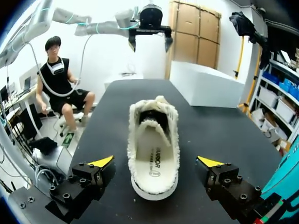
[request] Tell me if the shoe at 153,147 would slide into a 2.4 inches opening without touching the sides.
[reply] No.
